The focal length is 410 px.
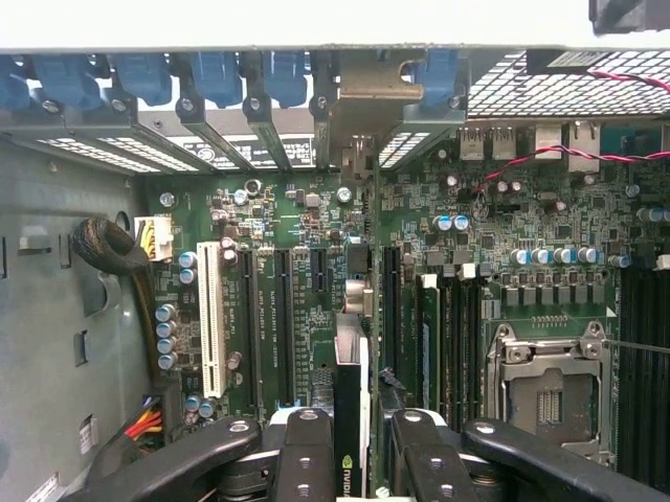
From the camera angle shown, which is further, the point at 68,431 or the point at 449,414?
the point at 449,414

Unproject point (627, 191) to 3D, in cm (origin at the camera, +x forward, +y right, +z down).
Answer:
(24.1, 17.3, -3.8)

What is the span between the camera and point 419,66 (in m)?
0.114

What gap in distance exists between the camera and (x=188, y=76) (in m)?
0.120

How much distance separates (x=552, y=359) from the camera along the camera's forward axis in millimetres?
241

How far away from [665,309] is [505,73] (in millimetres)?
195

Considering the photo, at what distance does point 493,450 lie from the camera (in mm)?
92

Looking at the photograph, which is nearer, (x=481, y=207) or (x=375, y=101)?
(x=375, y=101)

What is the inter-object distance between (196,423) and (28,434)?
103mm

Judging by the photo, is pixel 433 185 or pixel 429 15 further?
pixel 433 185

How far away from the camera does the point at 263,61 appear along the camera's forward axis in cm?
11.1

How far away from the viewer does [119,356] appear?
0.686 ft

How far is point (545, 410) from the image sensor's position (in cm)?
24.5

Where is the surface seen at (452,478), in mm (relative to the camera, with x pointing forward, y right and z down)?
(78, 23, 43)

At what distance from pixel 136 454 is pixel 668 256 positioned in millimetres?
297

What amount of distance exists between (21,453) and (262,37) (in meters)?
0.158

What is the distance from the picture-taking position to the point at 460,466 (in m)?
0.083

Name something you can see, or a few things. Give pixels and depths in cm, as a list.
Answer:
- thin dark flat gpu card [351, 402]: 12.1 cm
- green motherboard [266, 219]: 23.6 cm
